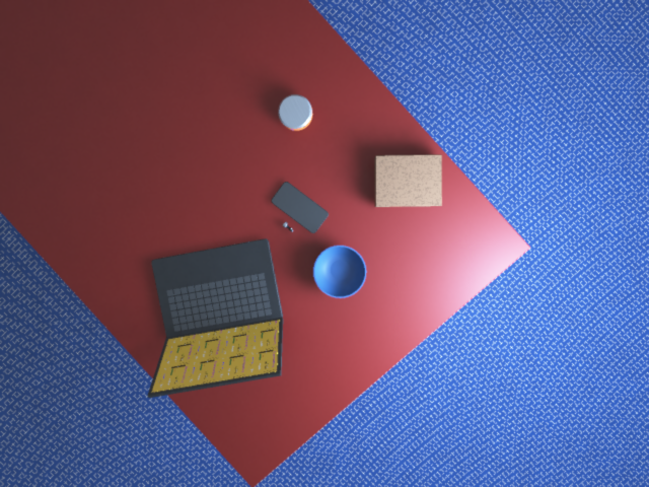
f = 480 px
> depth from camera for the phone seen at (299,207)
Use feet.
Roughly 4.1 ft
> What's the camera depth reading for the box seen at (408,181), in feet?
Roughly 3.9 ft
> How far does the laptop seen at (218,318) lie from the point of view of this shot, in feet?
Roughly 4.2 ft
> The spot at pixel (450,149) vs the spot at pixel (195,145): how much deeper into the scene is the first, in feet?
Roughly 2.8 ft
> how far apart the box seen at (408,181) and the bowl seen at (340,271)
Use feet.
Roughly 0.9 ft
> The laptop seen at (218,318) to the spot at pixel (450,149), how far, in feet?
Roughly 4.3 ft
